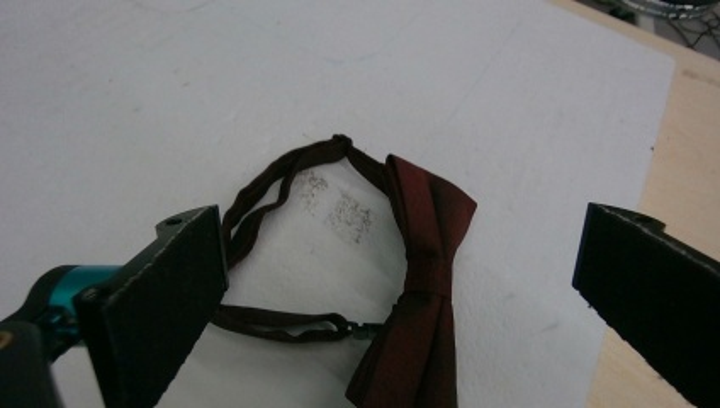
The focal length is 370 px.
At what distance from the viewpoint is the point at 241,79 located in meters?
0.23

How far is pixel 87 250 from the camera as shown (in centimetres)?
16.9

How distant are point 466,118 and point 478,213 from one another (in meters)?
0.07

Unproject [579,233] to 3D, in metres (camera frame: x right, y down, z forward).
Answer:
(0.119, 0.016, 0.198)

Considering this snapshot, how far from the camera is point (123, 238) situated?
173mm

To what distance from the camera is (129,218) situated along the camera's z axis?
17.9 centimetres

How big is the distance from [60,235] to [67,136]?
0.06 meters

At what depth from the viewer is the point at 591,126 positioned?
0.796 ft

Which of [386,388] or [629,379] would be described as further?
[629,379]

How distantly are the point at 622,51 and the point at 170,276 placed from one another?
0.36 meters

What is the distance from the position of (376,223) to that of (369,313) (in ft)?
0.15

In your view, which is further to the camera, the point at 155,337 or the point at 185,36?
the point at 185,36

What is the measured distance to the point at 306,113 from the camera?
0.23 metres

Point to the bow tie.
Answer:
(425, 247)

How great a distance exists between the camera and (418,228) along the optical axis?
0.576ft

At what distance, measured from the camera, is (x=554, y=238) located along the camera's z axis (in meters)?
0.20

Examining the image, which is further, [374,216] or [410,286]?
[374,216]

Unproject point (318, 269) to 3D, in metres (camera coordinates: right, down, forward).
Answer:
(-0.019, 0.031, 0.176)
